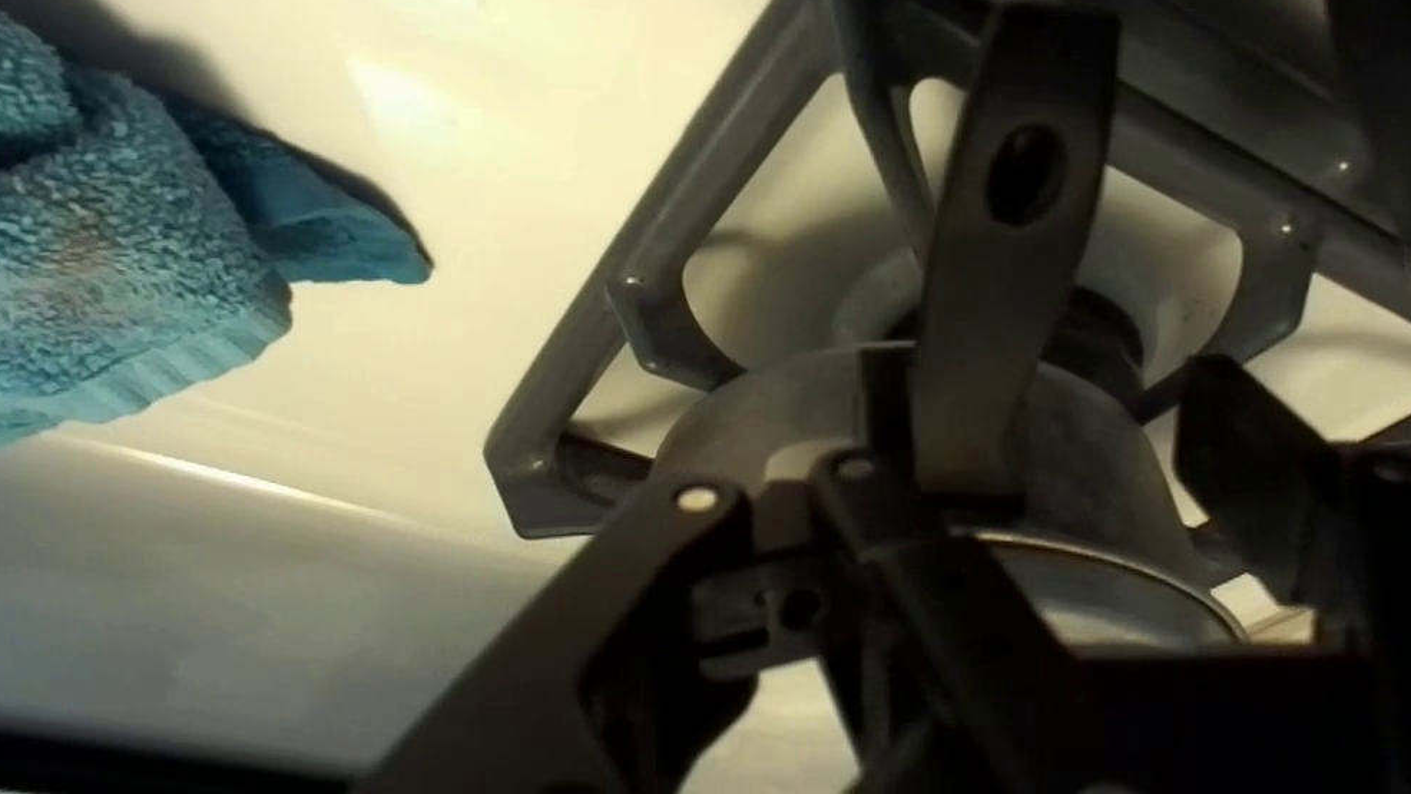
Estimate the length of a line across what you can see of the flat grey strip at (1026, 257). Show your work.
Real size ≈ 2.2 cm
Edges: (933, 235), (1077, 269)
Apparent size = √((1077 - 933)² + (269 - 235)²) = 148 px
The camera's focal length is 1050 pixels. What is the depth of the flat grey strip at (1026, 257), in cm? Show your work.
Distance from the camera = focal length × real size / apparent size = 1050 × 2.2 / 148 = 15.6 cm
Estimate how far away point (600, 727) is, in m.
0.089
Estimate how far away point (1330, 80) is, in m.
0.221
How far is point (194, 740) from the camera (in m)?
0.306
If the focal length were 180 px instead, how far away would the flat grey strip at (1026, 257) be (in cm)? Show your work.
Distance from the camera = focal length × real size / apparent size = 180 × 2.2 / 148 = 2.7 cm
